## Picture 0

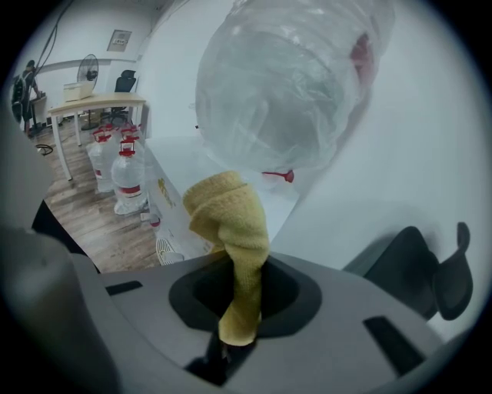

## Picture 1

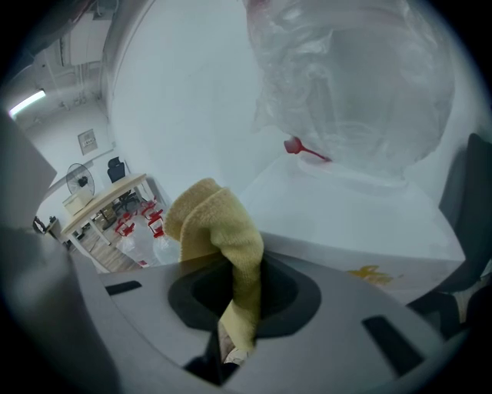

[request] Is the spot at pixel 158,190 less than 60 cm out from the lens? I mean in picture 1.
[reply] Nope.
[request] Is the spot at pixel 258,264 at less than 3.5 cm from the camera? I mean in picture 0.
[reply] Nope.
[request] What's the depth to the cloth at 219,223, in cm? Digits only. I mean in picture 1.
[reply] 8.3
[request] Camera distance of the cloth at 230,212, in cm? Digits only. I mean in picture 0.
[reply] 8.3
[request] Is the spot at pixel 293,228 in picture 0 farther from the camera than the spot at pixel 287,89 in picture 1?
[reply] Yep.
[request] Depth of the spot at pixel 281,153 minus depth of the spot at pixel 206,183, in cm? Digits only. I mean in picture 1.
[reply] 20.8
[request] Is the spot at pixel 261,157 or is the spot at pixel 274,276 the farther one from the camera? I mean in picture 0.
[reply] spot at pixel 261,157
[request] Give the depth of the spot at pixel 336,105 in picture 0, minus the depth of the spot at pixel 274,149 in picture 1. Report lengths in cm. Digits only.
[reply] -22.1
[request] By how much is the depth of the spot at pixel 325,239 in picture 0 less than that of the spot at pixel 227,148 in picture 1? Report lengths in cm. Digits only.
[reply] 8.1
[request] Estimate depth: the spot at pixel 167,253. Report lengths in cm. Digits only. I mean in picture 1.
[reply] 57.7
